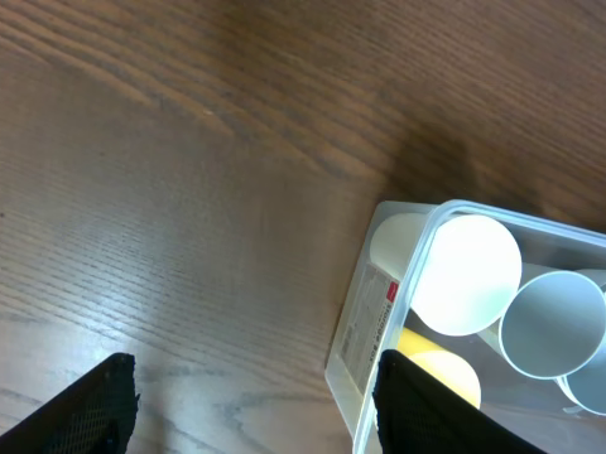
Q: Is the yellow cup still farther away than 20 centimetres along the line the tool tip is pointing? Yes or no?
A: no
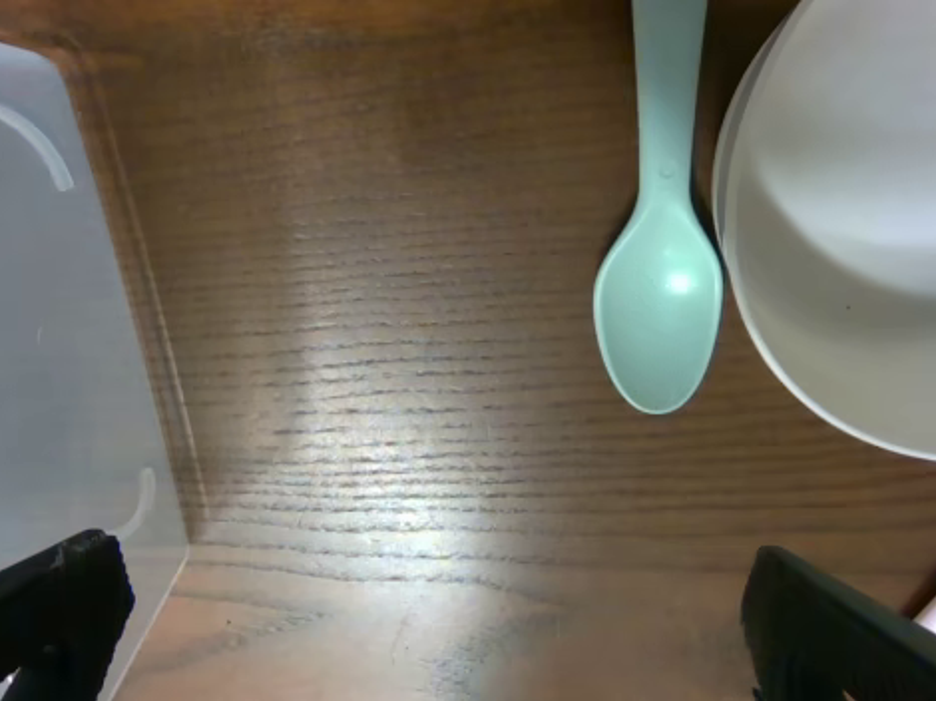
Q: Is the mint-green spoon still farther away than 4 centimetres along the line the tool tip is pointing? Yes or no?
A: yes
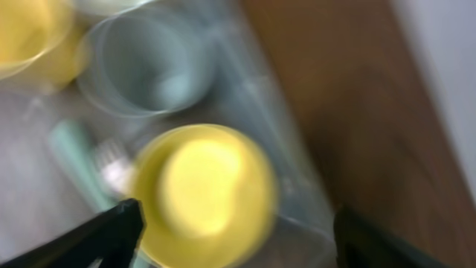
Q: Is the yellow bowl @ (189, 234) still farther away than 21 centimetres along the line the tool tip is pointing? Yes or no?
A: no
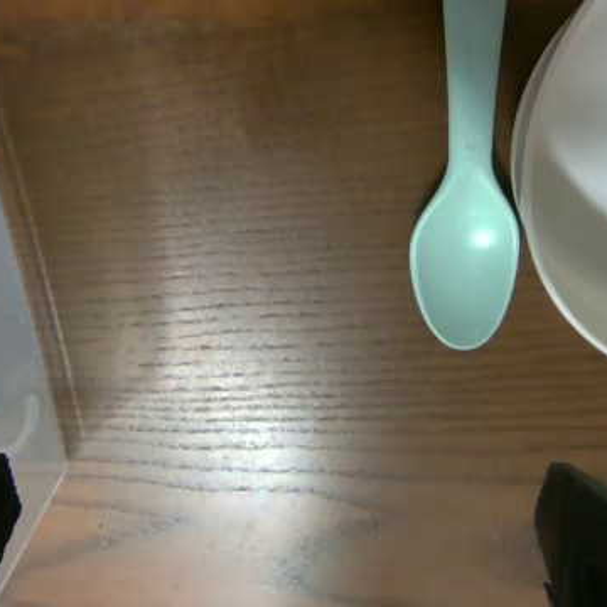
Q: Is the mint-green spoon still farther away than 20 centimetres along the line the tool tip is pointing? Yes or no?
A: no
